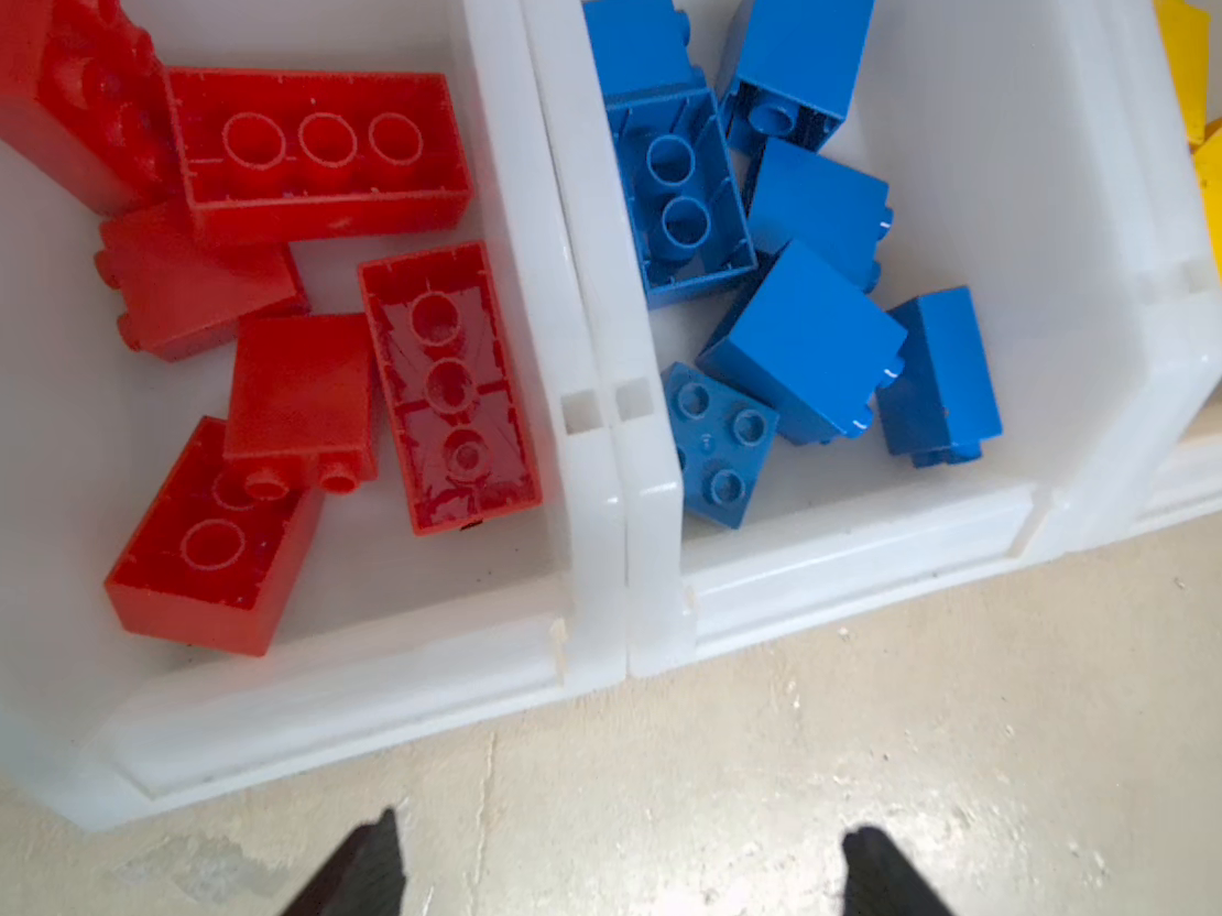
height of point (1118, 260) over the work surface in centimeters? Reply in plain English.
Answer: Its height is 7.4 cm.
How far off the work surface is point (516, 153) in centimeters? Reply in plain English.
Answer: Its height is 7.7 cm.
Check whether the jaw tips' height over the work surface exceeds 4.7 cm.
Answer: Yes
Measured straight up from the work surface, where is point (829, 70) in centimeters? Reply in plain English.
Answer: It's 3.3 cm up.
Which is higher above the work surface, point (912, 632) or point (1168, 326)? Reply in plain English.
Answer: It's point (1168, 326).
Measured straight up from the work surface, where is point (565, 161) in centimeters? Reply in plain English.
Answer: It's 7.9 cm up.
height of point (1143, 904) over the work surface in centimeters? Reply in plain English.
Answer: Its height is 0.0 cm.
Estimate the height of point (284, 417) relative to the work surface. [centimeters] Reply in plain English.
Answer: It's 2.8 cm up.
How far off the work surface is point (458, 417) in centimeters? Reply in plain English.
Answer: Its height is 2.2 cm.
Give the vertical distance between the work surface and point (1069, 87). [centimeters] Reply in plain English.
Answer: Its height is 7.3 cm.
